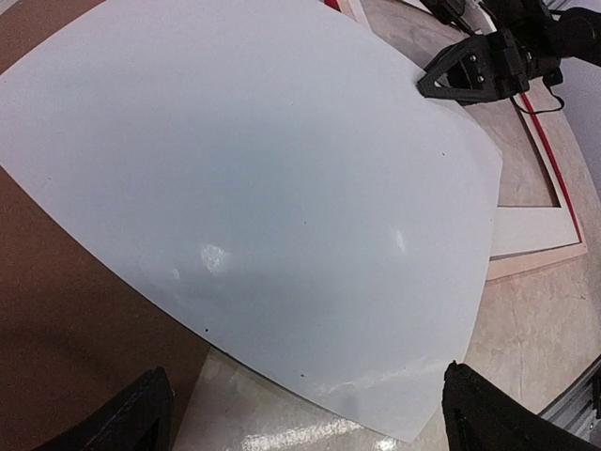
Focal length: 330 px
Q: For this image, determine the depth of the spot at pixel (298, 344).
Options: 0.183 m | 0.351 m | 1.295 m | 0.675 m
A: 0.183 m
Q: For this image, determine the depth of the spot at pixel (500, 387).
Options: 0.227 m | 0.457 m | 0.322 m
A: 0.227 m
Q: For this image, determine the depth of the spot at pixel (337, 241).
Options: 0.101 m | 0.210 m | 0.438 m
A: 0.210 m
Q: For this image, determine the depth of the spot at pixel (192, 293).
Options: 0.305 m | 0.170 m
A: 0.170 m
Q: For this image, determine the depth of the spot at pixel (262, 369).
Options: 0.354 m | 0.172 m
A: 0.172 m
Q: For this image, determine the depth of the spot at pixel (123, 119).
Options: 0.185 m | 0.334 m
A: 0.185 m
